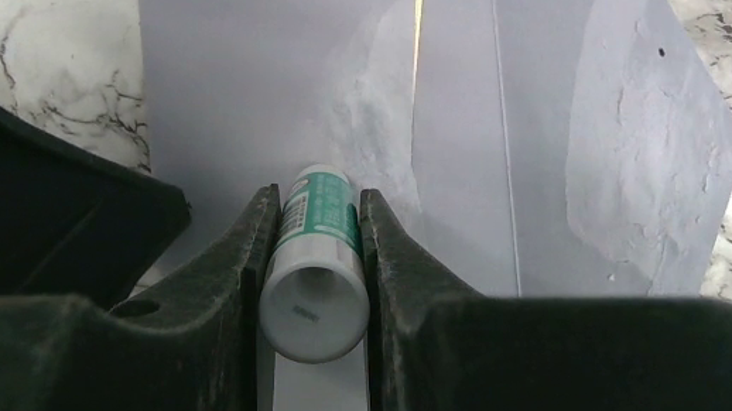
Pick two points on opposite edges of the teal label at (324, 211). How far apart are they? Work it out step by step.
Physical size ≈ 1.8 cm
Opposite edges: (284, 207), (357, 215)
Size in pixels = √((357 − 284)² + (215 − 207)²) = 73 px
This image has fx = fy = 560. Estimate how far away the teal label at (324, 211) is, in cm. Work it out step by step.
Depth = focal length × physical size / size in pixels = 560 × 1.8 / 73 = 13.8 cm
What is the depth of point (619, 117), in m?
0.16
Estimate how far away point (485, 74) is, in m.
0.17
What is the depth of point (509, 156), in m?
0.16
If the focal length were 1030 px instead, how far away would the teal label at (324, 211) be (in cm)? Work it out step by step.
Depth = focal length × physical size / size in pixels = 1030 × 1.8 / 73 = 25.4 cm
